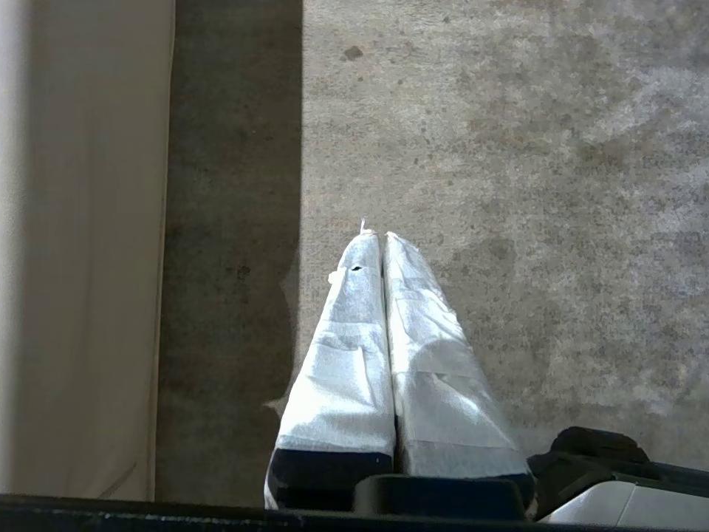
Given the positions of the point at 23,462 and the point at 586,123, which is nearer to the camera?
the point at 23,462

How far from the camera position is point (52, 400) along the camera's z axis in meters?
0.232

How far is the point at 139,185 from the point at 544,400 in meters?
0.551

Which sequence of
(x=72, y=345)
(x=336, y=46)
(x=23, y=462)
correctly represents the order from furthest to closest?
(x=336, y=46)
(x=72, y=345)
(x=23, y=462)

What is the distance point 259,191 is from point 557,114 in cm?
42.2

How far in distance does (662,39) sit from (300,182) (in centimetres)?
55.3

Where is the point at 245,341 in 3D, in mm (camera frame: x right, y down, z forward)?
(-141, 98, 609)

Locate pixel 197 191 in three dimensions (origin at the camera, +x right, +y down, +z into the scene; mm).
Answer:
(-207, -97, 623)

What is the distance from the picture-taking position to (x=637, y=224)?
670mm

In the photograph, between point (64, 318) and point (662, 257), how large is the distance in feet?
2.337

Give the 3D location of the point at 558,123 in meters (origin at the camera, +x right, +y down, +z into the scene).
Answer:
(0.280, -0.197, 0.675)

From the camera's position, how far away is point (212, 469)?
0.589m

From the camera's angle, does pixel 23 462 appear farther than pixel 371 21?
No

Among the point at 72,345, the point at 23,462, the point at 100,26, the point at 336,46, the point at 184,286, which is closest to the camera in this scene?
the point at 23,462

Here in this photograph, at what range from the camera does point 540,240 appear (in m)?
0.656

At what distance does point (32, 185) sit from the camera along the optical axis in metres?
0.211

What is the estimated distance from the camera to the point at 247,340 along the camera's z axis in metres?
0.609

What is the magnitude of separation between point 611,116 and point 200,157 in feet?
1.862

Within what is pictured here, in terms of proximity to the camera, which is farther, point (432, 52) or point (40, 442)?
point (432, 52)

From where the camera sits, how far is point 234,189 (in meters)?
0.628

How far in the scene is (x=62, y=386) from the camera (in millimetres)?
242

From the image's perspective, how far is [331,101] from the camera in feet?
2.141

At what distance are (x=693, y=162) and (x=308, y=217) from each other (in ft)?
1.775
